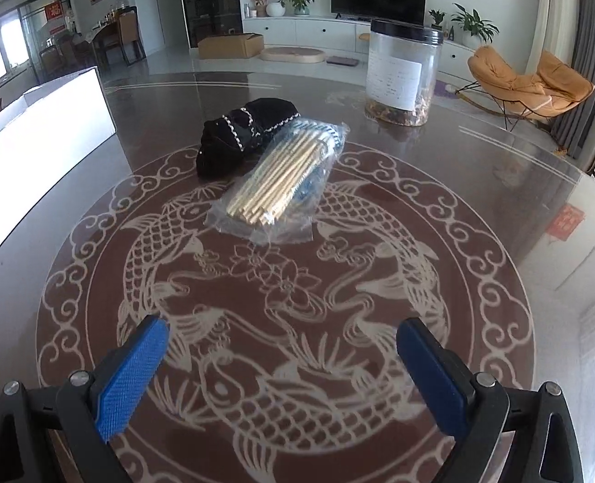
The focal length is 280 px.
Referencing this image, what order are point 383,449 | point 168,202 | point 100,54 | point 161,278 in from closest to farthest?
point 383,449 < point 161,278 < point 168,202 < point 100,54

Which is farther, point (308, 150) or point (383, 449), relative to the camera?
point (308, 150)

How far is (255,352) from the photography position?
13.6 cm

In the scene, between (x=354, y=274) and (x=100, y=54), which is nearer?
(x=354, y=274)

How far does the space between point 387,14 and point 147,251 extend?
2885mm

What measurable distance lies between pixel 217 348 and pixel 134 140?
28.3 cm

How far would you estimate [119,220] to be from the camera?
197 mm

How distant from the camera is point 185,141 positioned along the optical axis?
0.27 meters

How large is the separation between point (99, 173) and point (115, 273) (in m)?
0.15

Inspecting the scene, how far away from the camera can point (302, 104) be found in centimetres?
32.6

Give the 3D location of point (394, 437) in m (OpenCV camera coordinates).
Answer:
(0.049, 0.095, 0.106)

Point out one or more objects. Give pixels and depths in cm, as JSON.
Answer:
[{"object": "glossy worktop", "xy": [504, 180], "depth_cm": 23.7}, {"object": "black pouch", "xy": [243, 138], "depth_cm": 21.3}, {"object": "plastic jar", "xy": [403, 76], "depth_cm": 24.8}]

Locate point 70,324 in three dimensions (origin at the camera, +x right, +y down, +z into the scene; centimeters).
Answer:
(-15.1, 5.7, 13.7)

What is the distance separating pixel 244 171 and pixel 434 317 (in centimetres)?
18.3

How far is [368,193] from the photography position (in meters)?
0.21

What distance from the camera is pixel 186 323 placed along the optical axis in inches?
5.72

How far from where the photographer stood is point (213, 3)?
226.9 centimetres

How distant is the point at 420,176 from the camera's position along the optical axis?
0.23m
